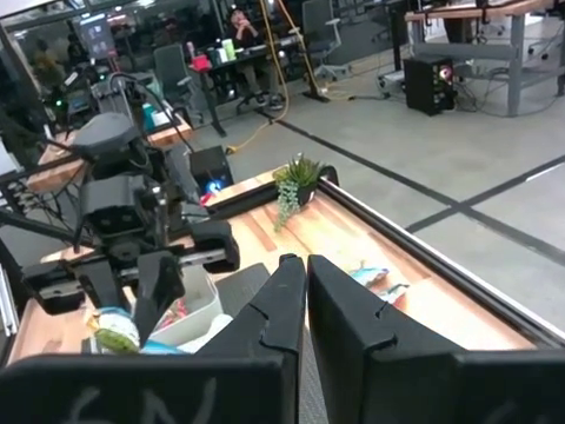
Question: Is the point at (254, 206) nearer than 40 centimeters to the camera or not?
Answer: no

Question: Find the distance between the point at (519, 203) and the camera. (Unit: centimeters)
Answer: 215.8 centimeters

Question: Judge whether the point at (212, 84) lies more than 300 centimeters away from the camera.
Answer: yes

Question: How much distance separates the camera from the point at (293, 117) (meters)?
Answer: 4.490 meters

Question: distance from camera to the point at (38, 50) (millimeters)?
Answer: 4128 millimeters

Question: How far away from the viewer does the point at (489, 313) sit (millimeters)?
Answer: 540 millimeters

